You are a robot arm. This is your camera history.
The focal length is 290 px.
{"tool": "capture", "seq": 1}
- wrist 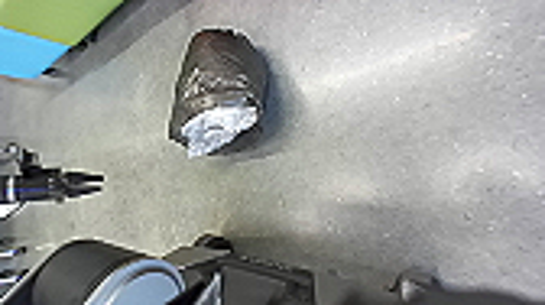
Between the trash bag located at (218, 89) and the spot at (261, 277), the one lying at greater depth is the trash bag located at (218, 89).
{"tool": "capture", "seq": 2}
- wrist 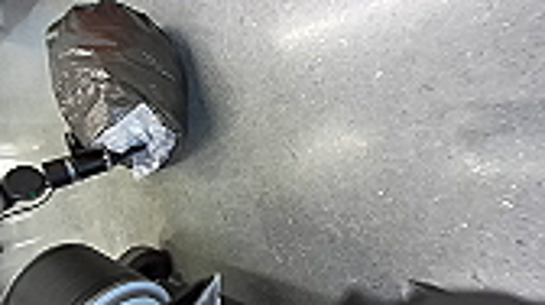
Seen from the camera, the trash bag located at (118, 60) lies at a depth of 49 centimeters.
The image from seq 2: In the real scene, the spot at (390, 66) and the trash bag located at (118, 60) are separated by 43 centimeters, point to point.
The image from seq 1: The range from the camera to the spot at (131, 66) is 136 centimeters.
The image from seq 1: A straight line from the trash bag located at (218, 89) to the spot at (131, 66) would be 86 centimeters long.
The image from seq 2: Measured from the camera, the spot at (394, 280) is 42 centimeters away.
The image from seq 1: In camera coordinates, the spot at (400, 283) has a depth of 52 centimeters.
